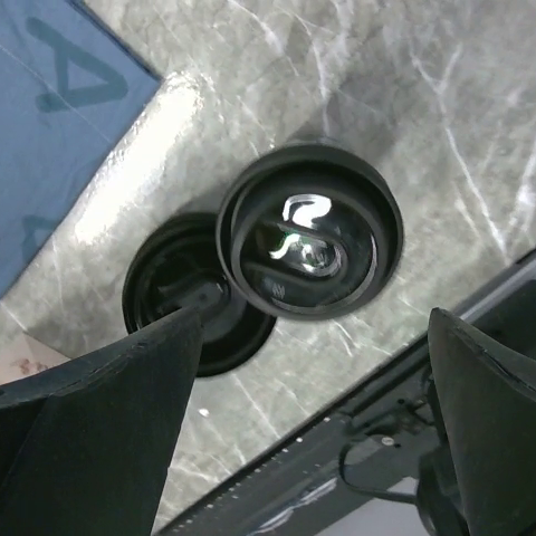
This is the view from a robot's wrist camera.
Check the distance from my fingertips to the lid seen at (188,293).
13.7 cm
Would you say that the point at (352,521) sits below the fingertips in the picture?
yes
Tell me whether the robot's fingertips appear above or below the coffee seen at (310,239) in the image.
below
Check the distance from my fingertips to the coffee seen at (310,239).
5.2 cm
